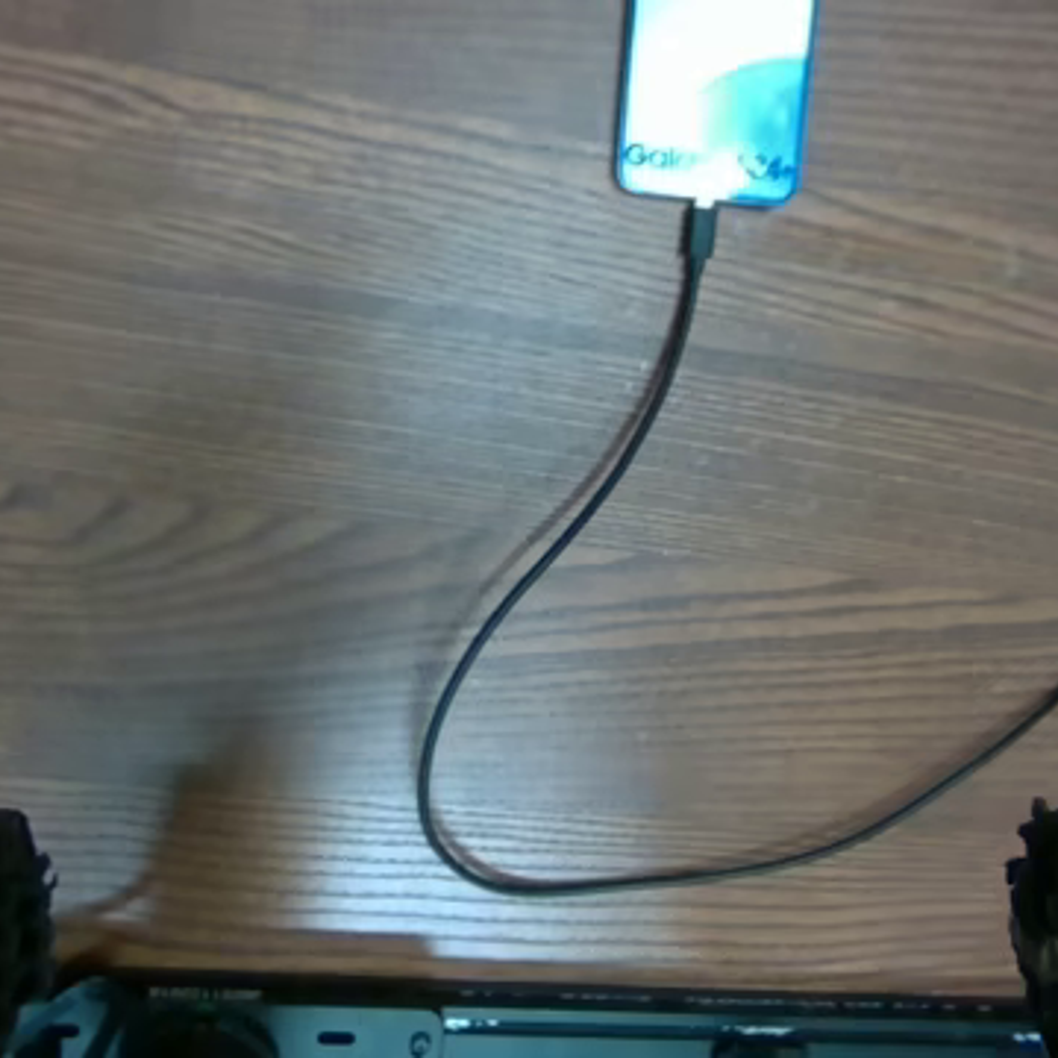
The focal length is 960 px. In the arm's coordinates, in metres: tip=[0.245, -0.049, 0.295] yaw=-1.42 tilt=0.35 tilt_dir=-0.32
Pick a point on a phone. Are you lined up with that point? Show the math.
Phone: pixel (721, 54)
Going straight down, the gripper lands at: (381, 505)
Offset right in the image ≈ 0.133 m
Offset up in the image ≈ 0.179 m
Image right, in the arm's axes = (cos(yaw), sin(yaw)) = (cos(-1.42), sin(-1.42)) = (0.150, -0.989)
Image up, in the arm's axes = (-sin(yaw), cos(yaw)) = (0.989, 0.150)
Move = offset right · image right + offset up · image up = 0.133 · (0.150, -0.989) + 0.179 · (0.989, 0.150) = (0.197, -0.105) m
Goal = tip + move = (0.245, -0.049) + (0.197, -0.105) = (0.442, -0.154) m
Distance to move = √(0.197² + (-0.105)²) = 0.223 m
Lined up (within 0.02 m)? 0.223 ≥ 0.02, so no
